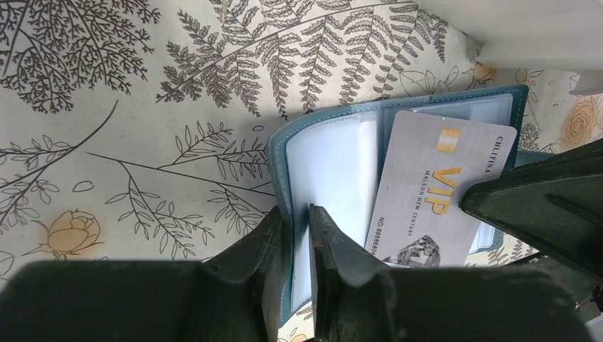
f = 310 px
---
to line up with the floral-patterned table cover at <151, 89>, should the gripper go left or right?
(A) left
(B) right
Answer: (A)
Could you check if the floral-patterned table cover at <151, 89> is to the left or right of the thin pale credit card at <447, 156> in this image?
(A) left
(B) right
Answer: (A)
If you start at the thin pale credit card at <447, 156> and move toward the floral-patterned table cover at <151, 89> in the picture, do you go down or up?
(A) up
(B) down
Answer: (A)
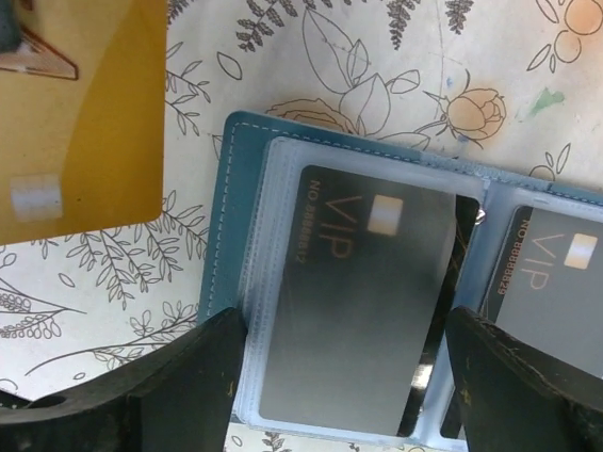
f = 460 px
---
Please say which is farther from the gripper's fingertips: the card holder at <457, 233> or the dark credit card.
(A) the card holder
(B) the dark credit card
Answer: (A)
